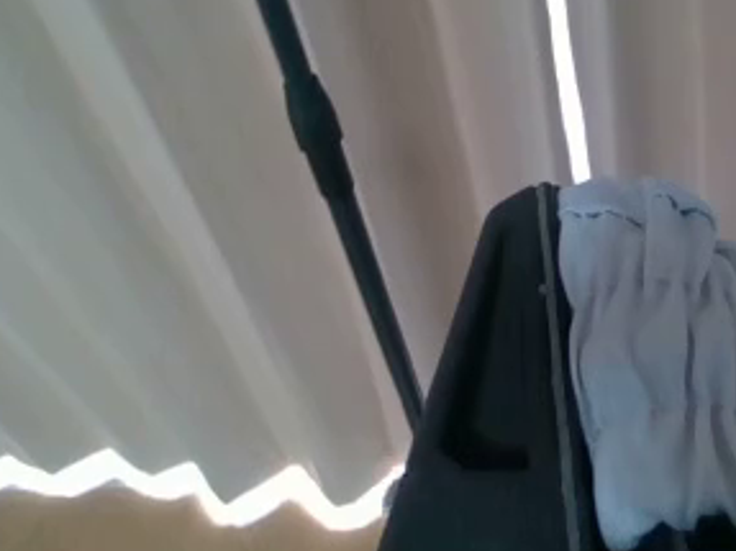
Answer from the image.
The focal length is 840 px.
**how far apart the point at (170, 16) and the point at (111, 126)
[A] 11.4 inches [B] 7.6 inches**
B

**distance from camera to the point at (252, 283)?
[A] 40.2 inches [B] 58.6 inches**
A

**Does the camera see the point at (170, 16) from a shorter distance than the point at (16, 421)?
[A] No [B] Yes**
B

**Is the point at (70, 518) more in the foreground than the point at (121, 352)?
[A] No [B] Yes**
A

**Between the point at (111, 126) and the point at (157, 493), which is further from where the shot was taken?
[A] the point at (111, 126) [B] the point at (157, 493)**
B

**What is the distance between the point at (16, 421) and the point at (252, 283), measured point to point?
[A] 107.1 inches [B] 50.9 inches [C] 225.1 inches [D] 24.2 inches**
D

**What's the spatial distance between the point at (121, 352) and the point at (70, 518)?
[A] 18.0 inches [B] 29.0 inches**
A

